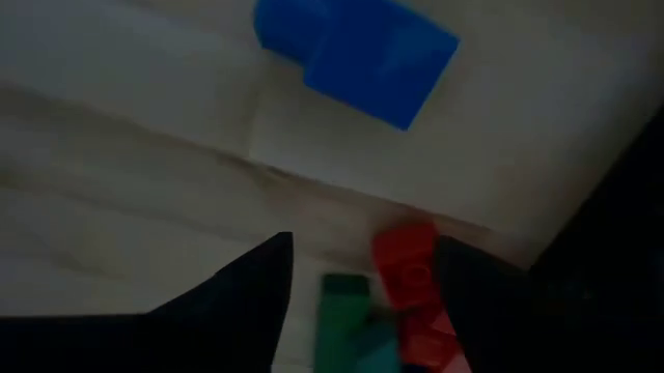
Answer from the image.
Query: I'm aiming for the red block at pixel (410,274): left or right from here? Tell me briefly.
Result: It's right for the red block at pixel (410,274).
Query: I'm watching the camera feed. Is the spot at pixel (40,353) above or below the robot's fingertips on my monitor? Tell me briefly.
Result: In the picture, the spot at pixel (40,353) is below the robot's fingertips.
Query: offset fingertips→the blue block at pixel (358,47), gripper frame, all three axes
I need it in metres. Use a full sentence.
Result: 0.004 metres left, 0.060 metres up and 0.004 metres forward to get there.
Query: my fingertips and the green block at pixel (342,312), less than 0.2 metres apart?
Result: yes
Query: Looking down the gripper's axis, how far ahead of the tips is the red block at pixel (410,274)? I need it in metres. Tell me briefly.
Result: Around 0.042 metres to go.
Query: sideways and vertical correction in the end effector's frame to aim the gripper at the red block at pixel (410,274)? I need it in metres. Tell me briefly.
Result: Move 0.026 metres right and 0.041 metres down.
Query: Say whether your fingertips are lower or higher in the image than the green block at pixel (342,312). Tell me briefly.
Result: The fingertips are higher in the image.
